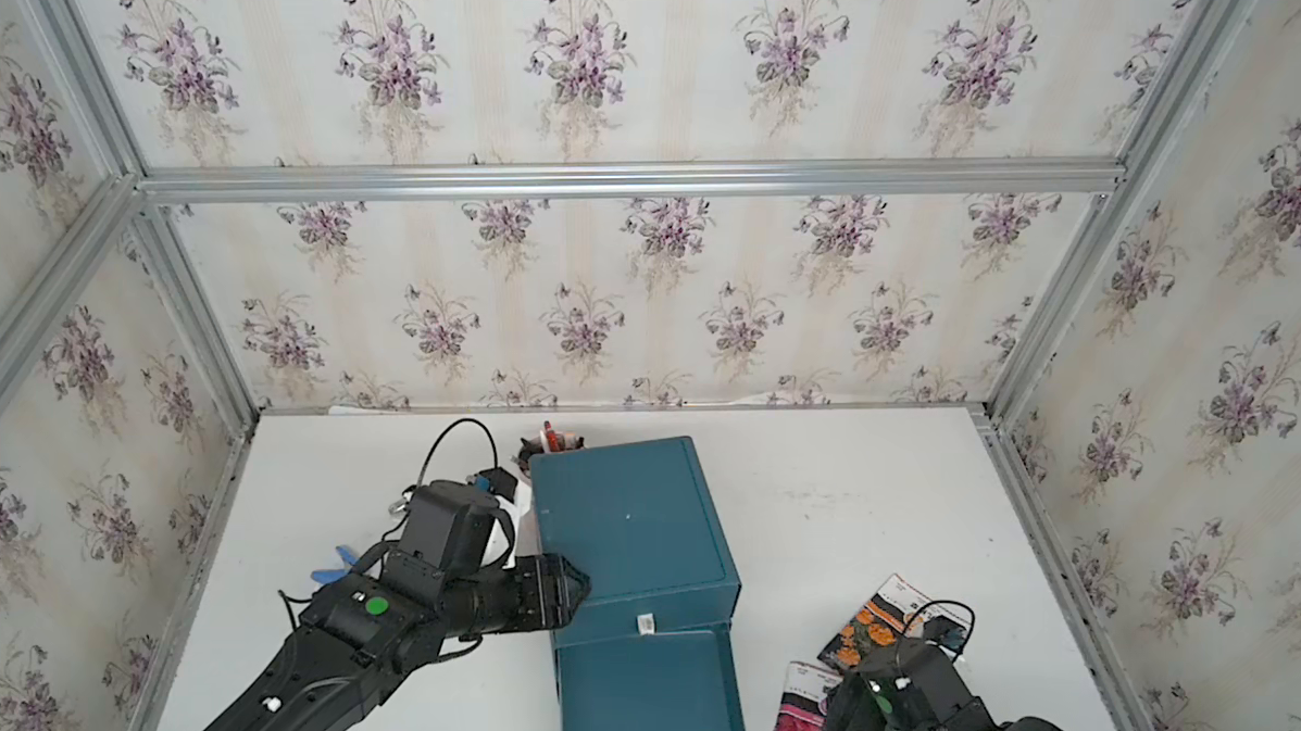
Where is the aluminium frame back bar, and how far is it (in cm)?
(472, 175), 96.9 cm
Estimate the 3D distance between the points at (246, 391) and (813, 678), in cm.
91.5
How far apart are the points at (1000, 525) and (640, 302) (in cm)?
59.4
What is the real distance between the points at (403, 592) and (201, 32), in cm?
67.7
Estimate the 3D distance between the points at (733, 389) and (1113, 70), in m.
0.602
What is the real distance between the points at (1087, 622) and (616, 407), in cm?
72.1
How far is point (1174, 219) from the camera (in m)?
0.927
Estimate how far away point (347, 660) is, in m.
0.513
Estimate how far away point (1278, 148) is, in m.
0.786
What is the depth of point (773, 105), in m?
0.933
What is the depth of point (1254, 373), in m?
0.824
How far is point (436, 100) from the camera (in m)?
0.916
